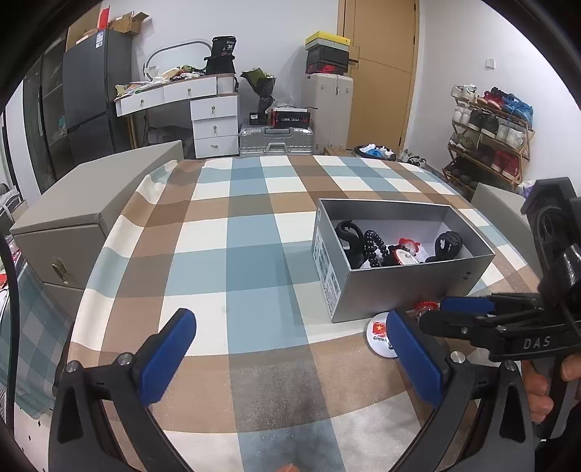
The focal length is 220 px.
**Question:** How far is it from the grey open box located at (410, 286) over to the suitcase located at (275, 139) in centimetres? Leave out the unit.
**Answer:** 133.8

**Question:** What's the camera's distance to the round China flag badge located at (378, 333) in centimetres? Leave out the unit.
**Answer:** 16.5

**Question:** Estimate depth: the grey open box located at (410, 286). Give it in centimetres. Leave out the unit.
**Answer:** 16.2

